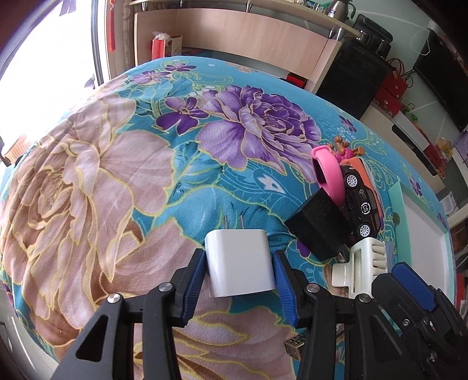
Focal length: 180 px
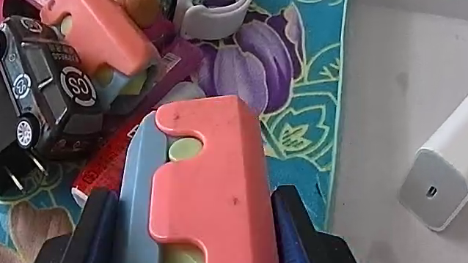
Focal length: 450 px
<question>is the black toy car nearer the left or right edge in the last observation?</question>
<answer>left</answer>
